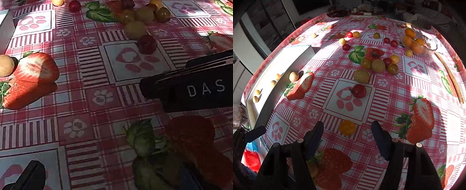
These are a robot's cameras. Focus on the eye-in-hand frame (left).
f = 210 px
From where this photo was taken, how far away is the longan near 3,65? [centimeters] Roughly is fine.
Maybe 20 centimeters.
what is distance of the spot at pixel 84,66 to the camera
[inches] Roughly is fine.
It's roughly 9 inches from the lens.
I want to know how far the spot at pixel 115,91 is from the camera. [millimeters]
That's 199 millimeters.
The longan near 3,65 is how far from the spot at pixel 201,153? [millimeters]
About 208 millimeters, straight-line.
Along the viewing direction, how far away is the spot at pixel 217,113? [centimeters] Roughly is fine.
That's 19 centimeters.
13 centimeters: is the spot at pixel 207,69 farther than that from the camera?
no
